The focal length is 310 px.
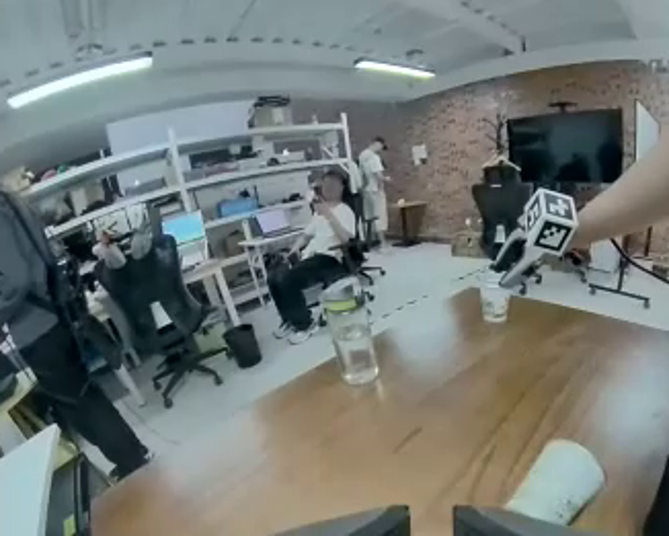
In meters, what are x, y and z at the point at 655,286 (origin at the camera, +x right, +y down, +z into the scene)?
(3.128, -0.038, 2.051)

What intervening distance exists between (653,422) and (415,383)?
36.7 centimetres

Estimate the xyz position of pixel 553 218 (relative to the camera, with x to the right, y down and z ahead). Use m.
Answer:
(0.321, -0.093, 0.402)

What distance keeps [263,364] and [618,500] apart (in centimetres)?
225.6

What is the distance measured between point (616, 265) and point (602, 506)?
12.132ft

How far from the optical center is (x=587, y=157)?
233.5 cm

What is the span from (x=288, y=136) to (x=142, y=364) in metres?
2.86

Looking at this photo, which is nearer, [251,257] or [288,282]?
[288,282]

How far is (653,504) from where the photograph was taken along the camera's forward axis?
0.13m

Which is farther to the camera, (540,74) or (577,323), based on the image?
(540,74)

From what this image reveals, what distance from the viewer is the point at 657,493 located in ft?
0.45

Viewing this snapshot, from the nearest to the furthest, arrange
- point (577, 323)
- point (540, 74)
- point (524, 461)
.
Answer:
1. point (524, 461)
2. point (577, 323)
3. point (540, 74)

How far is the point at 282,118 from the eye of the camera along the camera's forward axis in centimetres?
350.1

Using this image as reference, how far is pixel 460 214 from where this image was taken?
4.67m

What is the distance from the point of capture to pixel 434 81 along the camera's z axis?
448.0 centimetres

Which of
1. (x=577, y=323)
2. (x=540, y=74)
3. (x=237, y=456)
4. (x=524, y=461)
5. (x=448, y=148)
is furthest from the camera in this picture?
(x=448, y=148)

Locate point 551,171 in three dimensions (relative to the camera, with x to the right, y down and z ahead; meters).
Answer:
(2.099, -1.122, 2.701)

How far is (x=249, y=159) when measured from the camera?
371.9cm

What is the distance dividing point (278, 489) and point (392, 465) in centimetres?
14.6

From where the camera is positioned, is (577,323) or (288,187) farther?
(288,187)

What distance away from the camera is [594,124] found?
2.22 meters

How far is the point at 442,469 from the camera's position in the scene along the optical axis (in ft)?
0.93

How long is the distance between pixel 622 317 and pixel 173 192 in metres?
4.05
